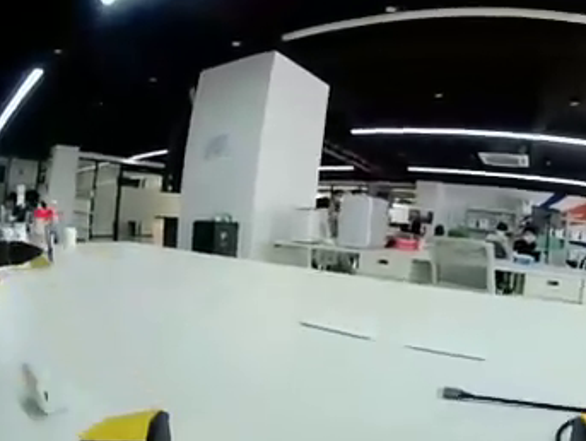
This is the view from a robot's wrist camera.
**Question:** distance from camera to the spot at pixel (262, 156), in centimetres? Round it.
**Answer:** Roughly 328 centimetres.

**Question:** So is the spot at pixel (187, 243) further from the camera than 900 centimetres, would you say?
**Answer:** No.

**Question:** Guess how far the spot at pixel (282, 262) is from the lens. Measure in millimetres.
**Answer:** Roughly 3520 millimetres.

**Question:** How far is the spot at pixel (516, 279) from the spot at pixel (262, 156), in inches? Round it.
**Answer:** Roughly 93 inches.

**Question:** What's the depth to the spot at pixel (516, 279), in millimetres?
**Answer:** Roughly 2013 millimetres.

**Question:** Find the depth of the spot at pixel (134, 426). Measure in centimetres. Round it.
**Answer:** Roughly 9 centimetres.

